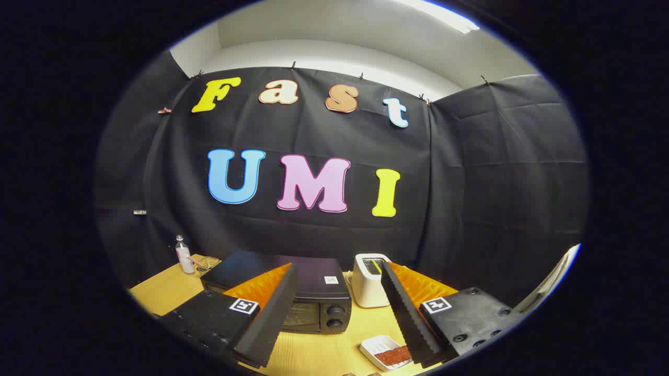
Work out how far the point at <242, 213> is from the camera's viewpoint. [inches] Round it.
29 in or so.
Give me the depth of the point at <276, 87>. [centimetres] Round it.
78 cm or so.
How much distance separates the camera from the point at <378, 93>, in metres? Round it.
Somewhere near 0.96 m.
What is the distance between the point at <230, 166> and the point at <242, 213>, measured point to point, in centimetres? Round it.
Straight line: 28 cm.
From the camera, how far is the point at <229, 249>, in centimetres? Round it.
Looks like 72 cm.
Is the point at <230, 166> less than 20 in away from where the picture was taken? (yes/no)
no
